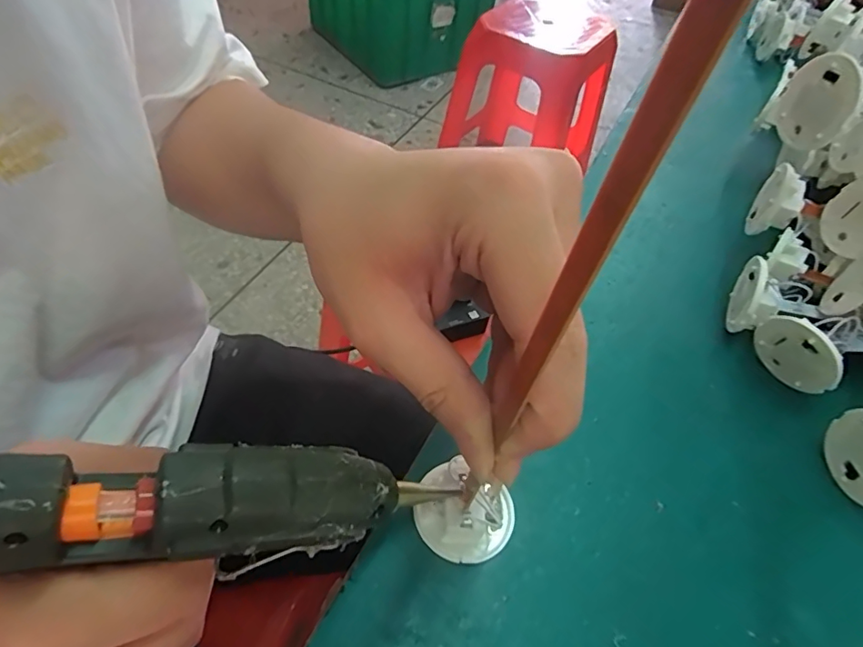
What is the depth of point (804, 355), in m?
0.233
